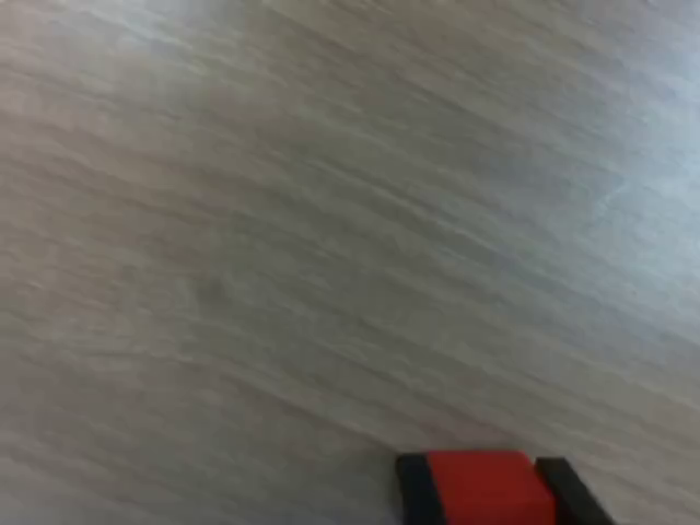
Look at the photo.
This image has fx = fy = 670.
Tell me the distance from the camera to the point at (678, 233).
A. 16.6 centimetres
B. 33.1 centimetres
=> A
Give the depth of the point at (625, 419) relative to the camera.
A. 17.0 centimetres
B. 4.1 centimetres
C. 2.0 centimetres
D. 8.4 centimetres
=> A
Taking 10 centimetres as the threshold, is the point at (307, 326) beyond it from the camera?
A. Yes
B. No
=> A
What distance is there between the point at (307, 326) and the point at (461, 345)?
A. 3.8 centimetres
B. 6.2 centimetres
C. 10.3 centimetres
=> A
